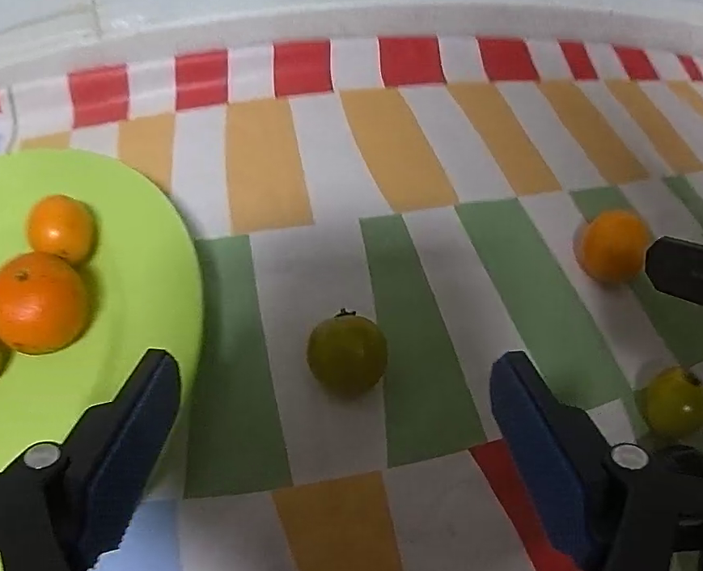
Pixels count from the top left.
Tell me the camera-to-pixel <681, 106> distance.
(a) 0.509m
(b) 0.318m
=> b
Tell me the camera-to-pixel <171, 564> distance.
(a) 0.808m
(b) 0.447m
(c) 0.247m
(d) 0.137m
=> d
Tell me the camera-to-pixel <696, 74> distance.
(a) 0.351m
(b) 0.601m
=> a
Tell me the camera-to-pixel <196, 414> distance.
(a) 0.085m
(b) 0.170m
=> b
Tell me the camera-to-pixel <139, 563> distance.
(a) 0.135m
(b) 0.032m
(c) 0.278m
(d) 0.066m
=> a
